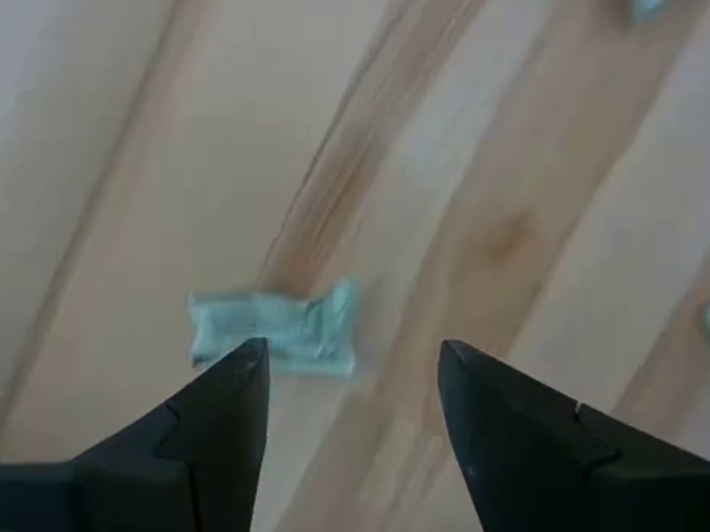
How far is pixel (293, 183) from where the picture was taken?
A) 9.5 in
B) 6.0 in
B) 6.0 in

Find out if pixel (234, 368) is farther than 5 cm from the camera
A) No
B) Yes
B) Yes

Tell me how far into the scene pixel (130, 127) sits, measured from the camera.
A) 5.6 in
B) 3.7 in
A) 5.6 in

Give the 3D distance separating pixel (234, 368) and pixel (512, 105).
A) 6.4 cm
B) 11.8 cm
B) 11.8 cm

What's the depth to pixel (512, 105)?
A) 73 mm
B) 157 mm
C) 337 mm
B) 157 mm

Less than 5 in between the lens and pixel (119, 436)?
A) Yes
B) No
A) Yes

